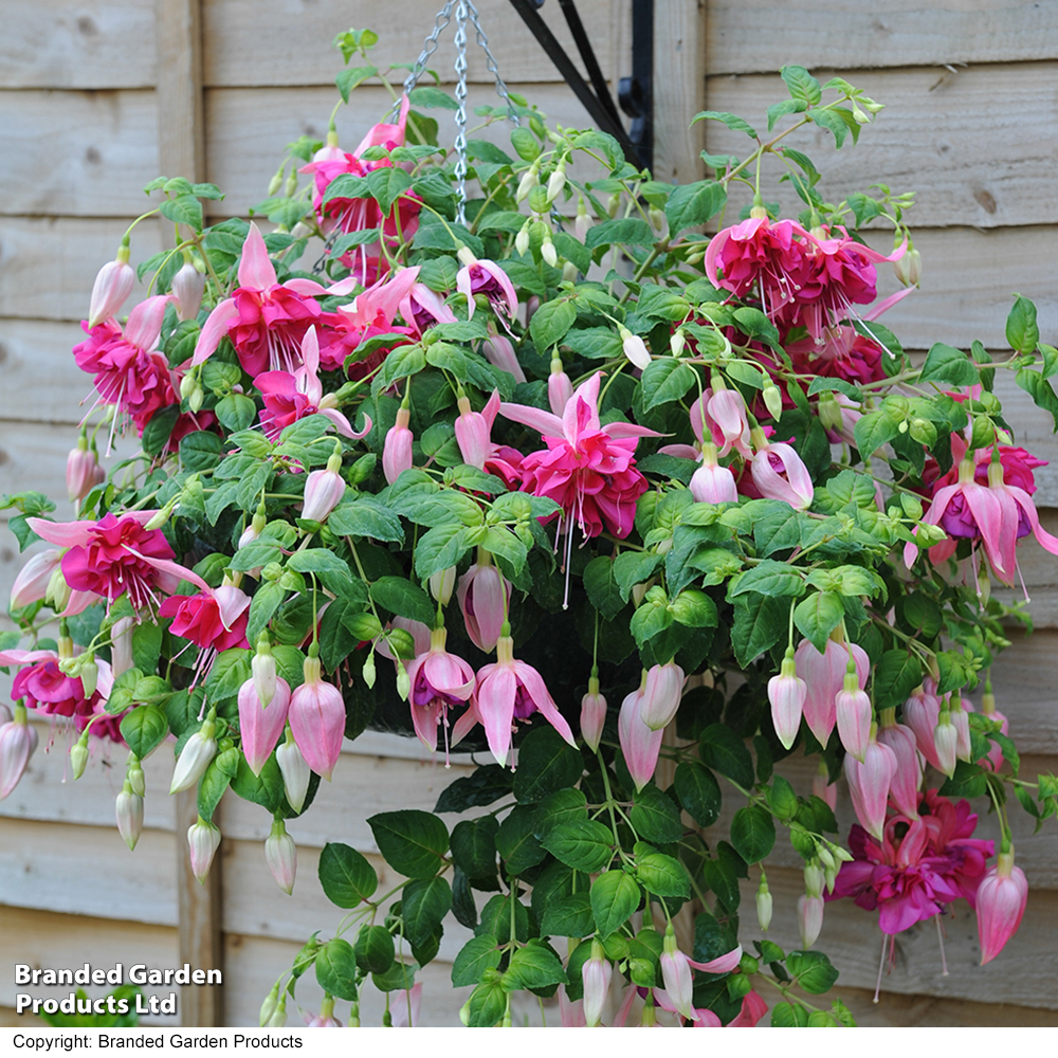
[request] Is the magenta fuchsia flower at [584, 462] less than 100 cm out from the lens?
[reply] Yes
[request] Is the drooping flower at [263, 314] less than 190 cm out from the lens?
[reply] Yes
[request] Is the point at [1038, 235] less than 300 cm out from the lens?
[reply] Yes
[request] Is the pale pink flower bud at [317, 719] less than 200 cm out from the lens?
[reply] Yes
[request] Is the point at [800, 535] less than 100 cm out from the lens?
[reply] Yes
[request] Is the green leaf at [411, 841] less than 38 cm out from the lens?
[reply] No
